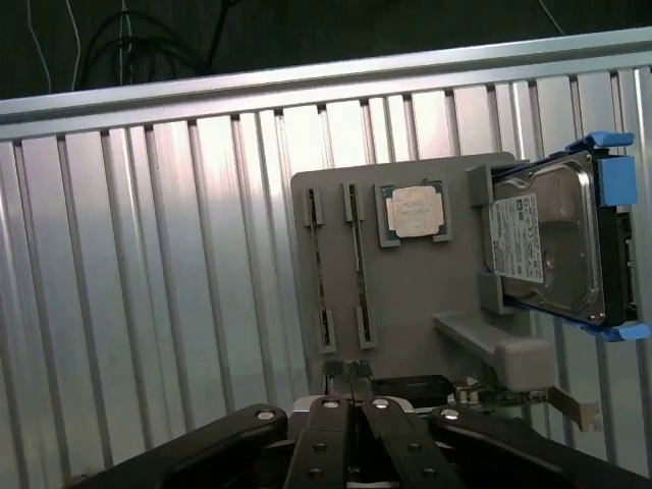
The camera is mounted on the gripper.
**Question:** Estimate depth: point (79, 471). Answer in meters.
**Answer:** 0.370

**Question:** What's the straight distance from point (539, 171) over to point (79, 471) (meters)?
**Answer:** 0.465

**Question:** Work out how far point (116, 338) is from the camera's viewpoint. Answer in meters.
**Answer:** 0.368

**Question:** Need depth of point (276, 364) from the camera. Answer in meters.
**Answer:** 0.373

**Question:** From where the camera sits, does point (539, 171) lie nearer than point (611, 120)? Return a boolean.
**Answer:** true

